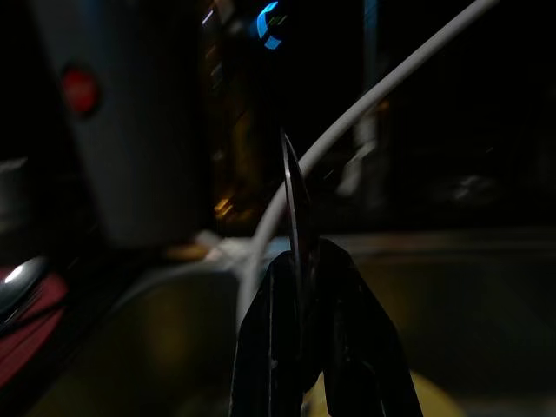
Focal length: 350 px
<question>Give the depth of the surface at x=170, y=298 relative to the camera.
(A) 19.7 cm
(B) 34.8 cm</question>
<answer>(B)</answer>
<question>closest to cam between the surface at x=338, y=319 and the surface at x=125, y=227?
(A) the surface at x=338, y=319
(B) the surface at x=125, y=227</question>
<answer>(A)</answer>
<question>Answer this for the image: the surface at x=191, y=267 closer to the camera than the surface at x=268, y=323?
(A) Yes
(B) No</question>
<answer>(B)</answer>
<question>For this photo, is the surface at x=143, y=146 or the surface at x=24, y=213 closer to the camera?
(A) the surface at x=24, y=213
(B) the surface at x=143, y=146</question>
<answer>(B)</answer>
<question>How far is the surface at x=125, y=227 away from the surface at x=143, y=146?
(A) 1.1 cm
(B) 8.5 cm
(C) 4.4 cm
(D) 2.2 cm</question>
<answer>(B)</answer>
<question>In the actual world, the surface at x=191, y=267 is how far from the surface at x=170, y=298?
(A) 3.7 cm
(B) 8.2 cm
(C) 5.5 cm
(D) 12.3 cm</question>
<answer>(A)</answer>
